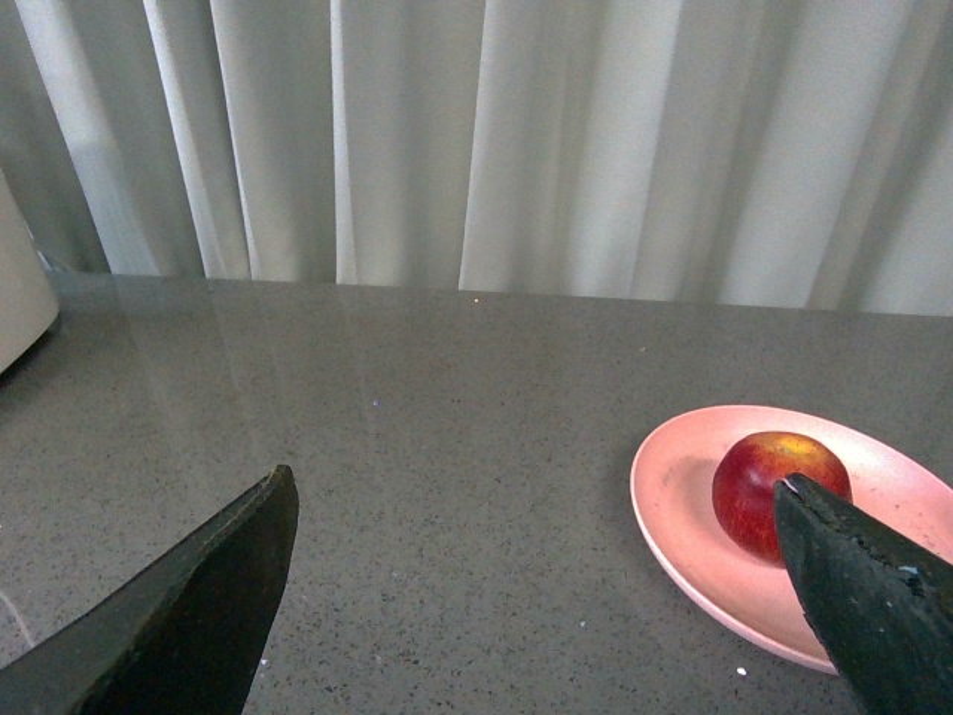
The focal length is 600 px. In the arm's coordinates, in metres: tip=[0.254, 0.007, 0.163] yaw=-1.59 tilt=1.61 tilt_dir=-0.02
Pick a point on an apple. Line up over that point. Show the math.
Apple: at (760, 461)
Going straight down, the gripper lands: below the image
Gap right in the image ≈ 0.170 m
Gap up in the image ≈ 0.214 m
Image right, in the arm's axes = (cos(yaw), sin(yaw)) = (cos(-1.59), sin(-1.59)) = (-0.019, -1.000)
Image up, in the arm's axes = (-sin(yaw), cos(yaw)) = (1.000, -0.019)
Move = gap right · image right + gap up · image up = 0.170 · (-0.019, -1.000) + 0.214 · (1.000, -0.019) = (0.211, -0.174) m
Goal = tip + move = (0.254, 0.007) + (0.211, -0.174) = (0.465, -0.167) m
Length of the move = √(0.211² + (-0.174)²) = 0.273 m
Lined up before the move (within 0.02 m)? 0.273 ≥ 0.02, so no
